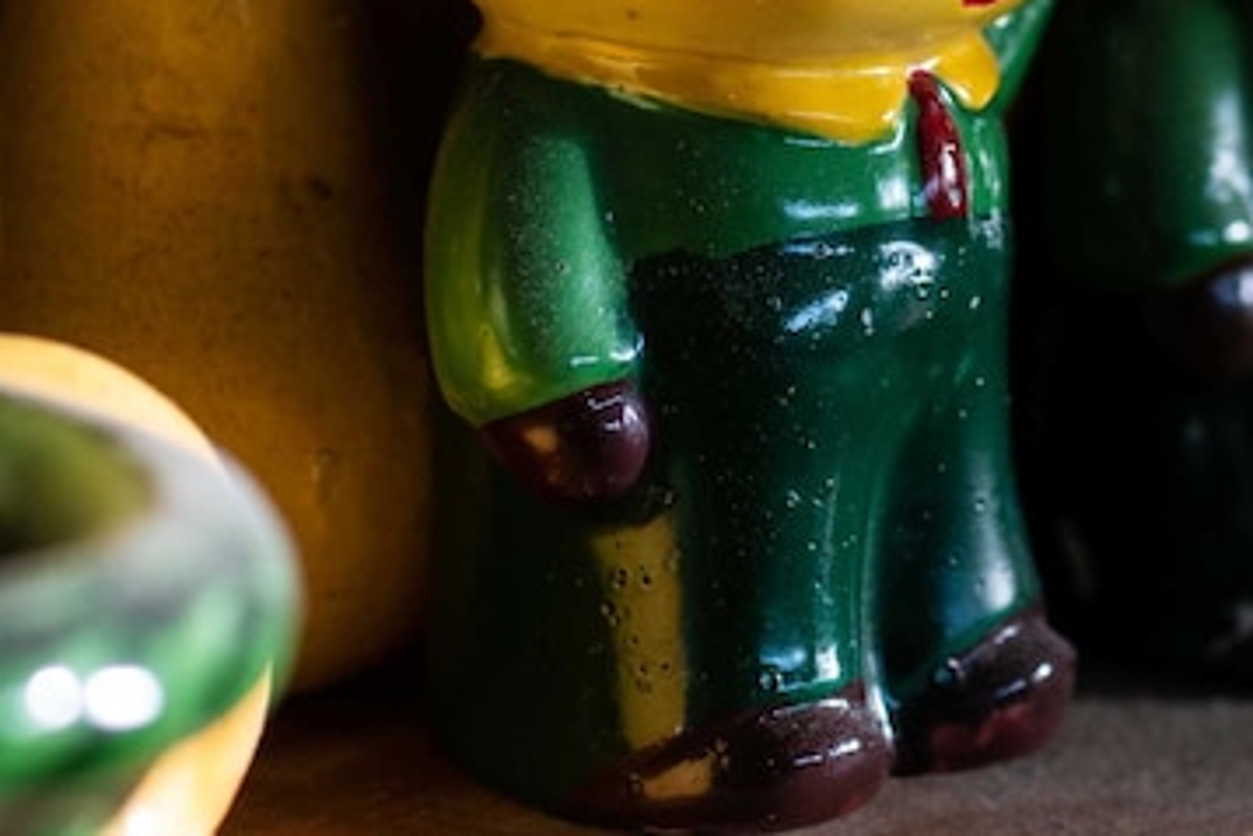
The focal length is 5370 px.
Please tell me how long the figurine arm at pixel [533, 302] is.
About 2.6 centimetres.
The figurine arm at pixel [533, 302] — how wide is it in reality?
Around 1.2 centimetres, I'd say.
